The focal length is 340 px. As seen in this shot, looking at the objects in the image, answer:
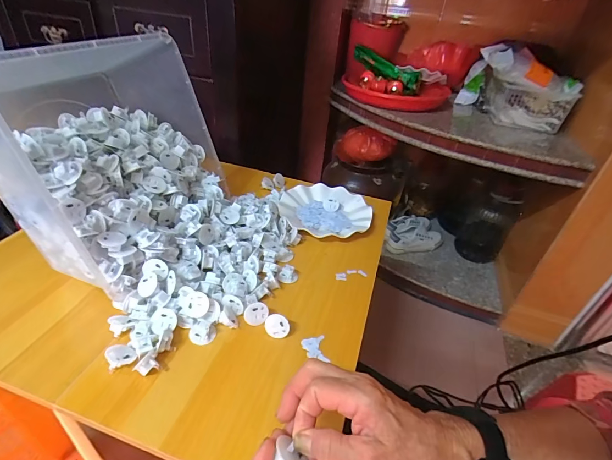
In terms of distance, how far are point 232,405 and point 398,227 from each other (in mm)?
1082

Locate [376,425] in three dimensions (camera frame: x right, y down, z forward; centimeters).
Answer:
(5.2, 14.4, 24.9)

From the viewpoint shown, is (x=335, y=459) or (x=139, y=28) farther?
(x=139, y=28)

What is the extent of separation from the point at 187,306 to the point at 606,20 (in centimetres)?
151.0

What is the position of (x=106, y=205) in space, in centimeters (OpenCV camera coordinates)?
(-26.8, -3.3, 45.6)

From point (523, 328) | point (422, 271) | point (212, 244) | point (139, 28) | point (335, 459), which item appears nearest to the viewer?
point (335, 459)

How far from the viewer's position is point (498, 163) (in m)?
0.872

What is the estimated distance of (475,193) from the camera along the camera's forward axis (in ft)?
4.345

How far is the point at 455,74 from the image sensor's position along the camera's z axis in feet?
3.857

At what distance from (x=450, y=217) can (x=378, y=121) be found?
2.079ft

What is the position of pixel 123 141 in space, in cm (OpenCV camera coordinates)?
(-28.8, -13.9, 53.5)

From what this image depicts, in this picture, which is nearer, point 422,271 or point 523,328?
point 523,328

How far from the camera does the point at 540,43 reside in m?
1.080

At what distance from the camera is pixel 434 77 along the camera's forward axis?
1079mm

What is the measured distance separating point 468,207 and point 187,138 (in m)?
1.182

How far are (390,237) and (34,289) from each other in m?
1.101

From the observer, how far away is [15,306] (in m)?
0.453

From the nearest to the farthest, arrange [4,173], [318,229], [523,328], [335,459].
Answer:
[335,459]
[4,173]
[318,229]
[523,328]

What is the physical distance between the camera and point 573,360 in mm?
1085

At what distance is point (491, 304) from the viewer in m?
1.132

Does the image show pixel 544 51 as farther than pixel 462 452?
Yes

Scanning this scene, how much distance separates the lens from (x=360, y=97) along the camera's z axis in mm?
1065

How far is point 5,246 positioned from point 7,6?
2.908 ft
